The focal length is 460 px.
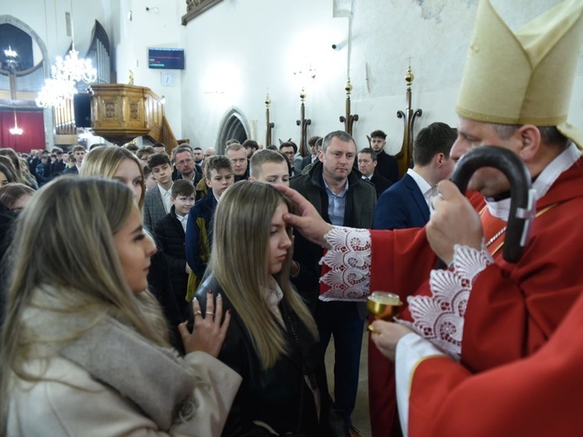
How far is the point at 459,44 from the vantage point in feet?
17.7

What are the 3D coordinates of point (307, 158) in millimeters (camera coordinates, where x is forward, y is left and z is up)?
(7110, -244, 928)

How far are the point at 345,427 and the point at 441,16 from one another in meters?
5.32

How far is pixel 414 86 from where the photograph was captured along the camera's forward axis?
20.0ft

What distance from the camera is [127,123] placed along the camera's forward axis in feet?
35.6

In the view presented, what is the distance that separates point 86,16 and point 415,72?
1909cm

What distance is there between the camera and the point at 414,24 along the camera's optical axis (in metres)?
6.01

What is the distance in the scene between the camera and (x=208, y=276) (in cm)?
185

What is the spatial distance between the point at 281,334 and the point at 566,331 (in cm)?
96

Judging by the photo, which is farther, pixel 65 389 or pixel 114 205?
pixel 114 205

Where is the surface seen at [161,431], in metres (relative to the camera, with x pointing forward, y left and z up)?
(1.02, 0.29, -0.47)

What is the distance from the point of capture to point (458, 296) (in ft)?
3.73

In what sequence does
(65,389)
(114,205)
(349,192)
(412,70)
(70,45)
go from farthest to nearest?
(70,45) > (412,70) > (349,192) > (114,205) > (65,389)

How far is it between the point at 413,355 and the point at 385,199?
5.36 feet

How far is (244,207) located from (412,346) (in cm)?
86

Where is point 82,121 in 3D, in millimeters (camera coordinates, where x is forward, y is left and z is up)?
(13568, 6188, 2888)

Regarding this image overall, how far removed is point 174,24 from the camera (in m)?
13.7

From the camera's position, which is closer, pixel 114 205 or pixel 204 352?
pixel 114 205

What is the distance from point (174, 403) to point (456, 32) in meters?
5.56

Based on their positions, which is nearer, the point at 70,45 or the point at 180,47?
the point at 180,47

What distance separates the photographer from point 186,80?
44.7ft

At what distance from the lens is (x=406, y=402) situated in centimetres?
107

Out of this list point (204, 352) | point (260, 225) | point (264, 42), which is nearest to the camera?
point (204, 352)
